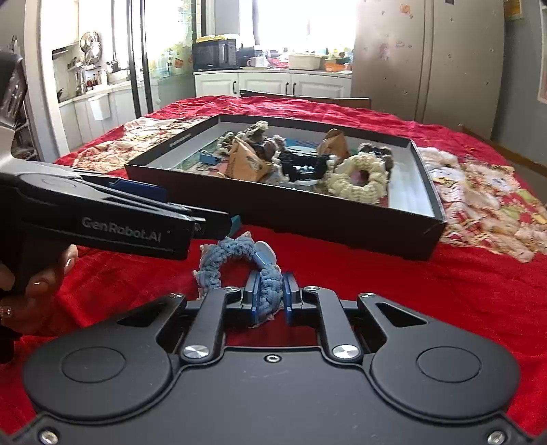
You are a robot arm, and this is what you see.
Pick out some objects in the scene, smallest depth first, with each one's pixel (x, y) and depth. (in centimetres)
- black shallow box: [414, 222], 17.0 cm
- cream knitted scrunchie: [339, 184], 24.4 cm
- wooden chair: [353, 103], 72.9 cm
- white cabinet: [310, 85], 168.7 cm
- white cabinet: [272, 83], 177.9 cm
- black microwave: [211, 55], 182.9 cm
- white cabinet: [215, 84], 194.9 cm
- white cabinet: [123, 99], 217.0 cm
- white cabinet: [109, 124], 245.9 cm
- white cabinet: [80, 106], 254.0 cm
- white cabinet: [96, 127], 258.4 cm
- white cabinet: [72, 131], 273.6 cm

